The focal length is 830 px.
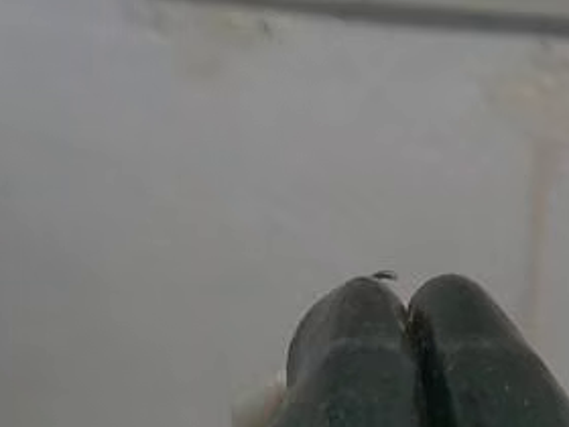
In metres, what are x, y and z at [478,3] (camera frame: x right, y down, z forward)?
(0.091, -0.098, 0.387)

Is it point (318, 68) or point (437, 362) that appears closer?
point (437, 362)

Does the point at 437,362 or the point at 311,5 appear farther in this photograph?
the point at 311,5

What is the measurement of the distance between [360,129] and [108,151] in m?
0.194

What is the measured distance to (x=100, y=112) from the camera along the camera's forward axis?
551 mm

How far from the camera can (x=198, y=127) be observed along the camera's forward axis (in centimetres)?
50.9

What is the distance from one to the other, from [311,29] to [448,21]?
0.077 m

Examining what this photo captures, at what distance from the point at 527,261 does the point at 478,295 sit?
0.346 metres

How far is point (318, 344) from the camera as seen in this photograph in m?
0.079

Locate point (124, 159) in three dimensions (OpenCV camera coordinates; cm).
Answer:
(-10.6, -3.5, 55.2)

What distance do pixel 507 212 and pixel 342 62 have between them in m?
0.117

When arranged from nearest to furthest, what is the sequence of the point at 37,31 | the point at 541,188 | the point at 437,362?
the point at 437,362 → the point at 541,188 → the point at 37,31

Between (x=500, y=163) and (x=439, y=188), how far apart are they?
0.120 ft

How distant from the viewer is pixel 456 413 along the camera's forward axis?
6.8 cm

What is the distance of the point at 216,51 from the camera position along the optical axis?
48.2 centimetres

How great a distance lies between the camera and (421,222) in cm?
44.4

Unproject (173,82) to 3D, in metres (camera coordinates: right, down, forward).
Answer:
(-0.067, -0.079, 0.507)

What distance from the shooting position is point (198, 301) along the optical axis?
1.831 ft

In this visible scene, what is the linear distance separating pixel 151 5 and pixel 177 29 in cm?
2.2

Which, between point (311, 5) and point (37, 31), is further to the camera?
point (37, 31)

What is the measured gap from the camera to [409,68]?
1.369 ft

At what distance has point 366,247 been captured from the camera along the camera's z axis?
1.539ft

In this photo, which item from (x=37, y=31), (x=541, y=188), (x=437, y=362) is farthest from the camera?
(x=37, y=31)
